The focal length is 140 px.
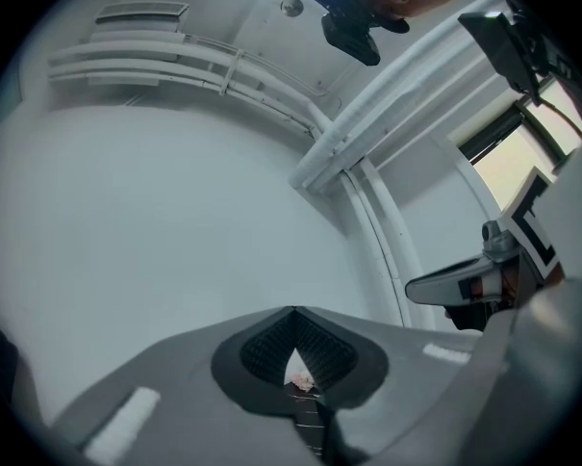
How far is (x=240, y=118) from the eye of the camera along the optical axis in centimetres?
122.2

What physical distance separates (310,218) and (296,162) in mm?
684

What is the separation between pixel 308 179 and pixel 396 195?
2.348 ft

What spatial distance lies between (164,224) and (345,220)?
4.260 ft

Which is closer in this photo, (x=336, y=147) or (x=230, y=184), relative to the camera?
(x=230, y=184)

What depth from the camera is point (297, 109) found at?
1209mm

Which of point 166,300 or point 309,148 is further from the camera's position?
point 309,148

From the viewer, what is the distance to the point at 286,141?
1497mm

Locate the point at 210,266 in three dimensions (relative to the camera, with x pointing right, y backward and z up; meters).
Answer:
(-0.343, -0.560, -0.141)

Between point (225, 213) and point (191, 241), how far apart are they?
225 millimetres

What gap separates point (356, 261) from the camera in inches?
44.66

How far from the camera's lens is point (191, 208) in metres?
0.612

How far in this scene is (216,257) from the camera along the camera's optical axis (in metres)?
0.593

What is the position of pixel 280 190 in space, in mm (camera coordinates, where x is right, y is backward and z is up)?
(-78, -1039, 316)

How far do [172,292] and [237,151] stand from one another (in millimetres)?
997

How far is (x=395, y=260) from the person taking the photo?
0.756 m

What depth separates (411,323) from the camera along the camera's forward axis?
588 millimetres

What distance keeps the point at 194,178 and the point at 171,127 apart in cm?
55.8

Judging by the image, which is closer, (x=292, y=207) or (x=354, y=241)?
(x=292, y=207)

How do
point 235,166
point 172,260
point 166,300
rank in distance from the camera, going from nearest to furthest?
point 166,300 < point 172,260 < point 235,166

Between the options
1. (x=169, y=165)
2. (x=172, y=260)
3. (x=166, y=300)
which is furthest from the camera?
(x=169, y=165)

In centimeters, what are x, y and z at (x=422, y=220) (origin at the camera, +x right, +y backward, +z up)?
(87.0, -76.0, 7.9)

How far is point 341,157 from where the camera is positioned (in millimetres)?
953
